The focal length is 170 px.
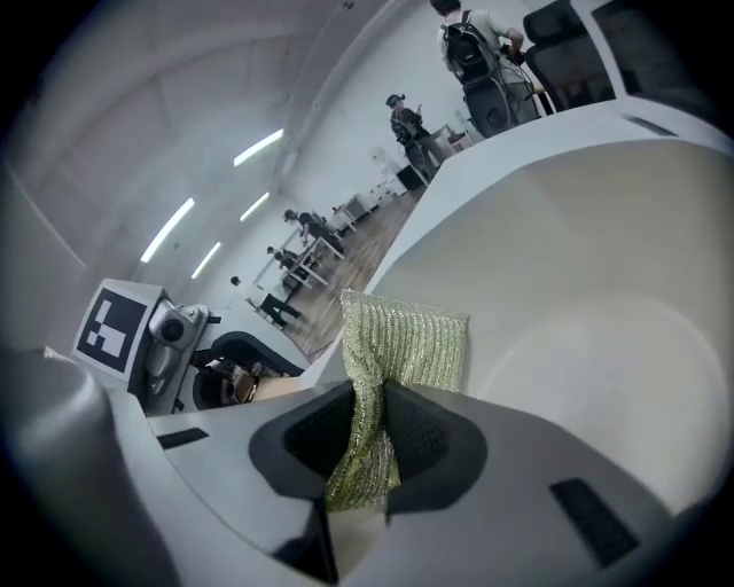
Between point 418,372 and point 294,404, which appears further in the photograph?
point 418,372

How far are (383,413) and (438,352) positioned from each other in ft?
0.182

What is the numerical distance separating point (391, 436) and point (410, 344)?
0.204 ft

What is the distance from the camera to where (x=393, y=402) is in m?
0.090

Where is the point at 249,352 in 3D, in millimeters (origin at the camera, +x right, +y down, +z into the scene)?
(-102, 48, 123)

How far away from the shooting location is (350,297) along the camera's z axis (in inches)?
4.53

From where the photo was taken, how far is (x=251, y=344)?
11.7cm

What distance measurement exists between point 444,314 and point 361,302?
2.36 inches

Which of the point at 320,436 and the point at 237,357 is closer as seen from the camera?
the point at 320,436

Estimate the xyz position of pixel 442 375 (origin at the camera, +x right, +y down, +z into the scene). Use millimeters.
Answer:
(50, 59, 114)

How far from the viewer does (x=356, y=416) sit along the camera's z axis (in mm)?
94

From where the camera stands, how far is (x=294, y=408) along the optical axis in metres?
0.063

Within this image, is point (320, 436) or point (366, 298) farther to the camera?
point (366, 298)

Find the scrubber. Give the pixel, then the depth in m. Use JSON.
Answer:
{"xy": [404, 333], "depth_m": 0.115}

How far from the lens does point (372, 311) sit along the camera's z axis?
115 millimetres

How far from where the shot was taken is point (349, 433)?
0.092 meters

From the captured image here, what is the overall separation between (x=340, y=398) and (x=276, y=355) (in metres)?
0.067

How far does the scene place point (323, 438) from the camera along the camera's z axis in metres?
0.069
